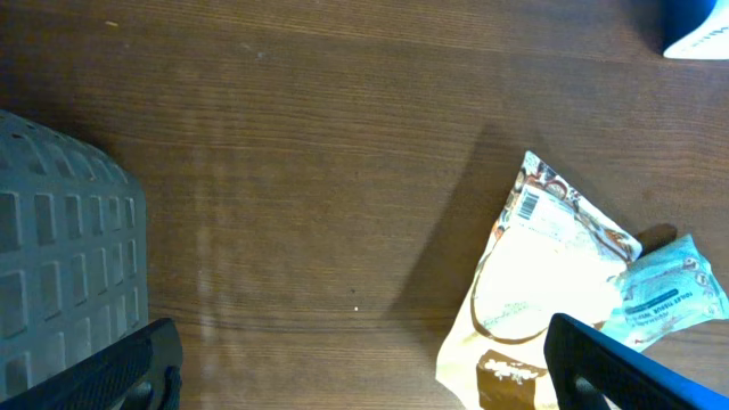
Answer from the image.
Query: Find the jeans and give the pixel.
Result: no jeans visible
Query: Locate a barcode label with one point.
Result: (526, 205)
